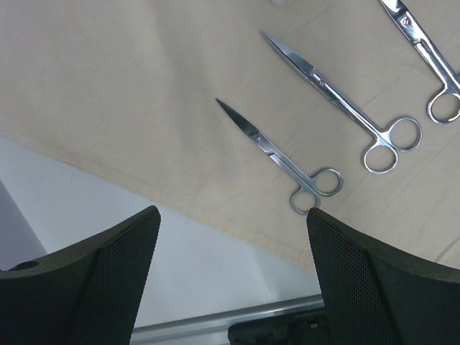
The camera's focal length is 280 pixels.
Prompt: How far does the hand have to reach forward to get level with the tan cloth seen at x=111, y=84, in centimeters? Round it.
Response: Roughly 12 cm

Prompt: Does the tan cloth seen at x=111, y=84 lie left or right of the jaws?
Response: Left

